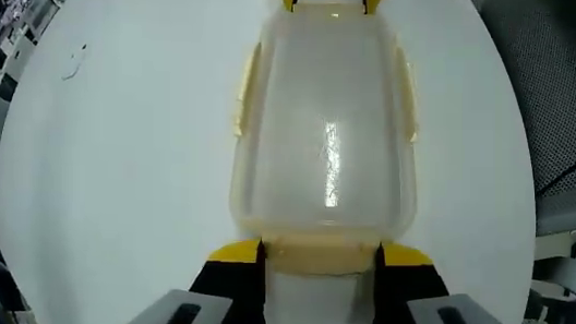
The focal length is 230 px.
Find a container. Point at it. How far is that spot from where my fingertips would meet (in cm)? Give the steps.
Where the fingertips would meet: pixel (316, 225), depth ≈ 12.4 cm
Container: pixel (326, 124), depth ≈ 16.2 cm
Forward = object depth - fingertip depth = 16.2 - 12.4 = 3.8 cm
Right of the fingertips ≈ 0.6 cm
Down from the fingertips ≈ -5.8 cm
Straight-line distance = sqrt(forward^2 + right^2 + down^2) = sqrt(3.8^2 + 0.6^2 + (-5.8)^2) = 7.0 cm
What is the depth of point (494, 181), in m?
0.15
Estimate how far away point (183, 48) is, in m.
0.19
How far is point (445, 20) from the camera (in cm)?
21.5
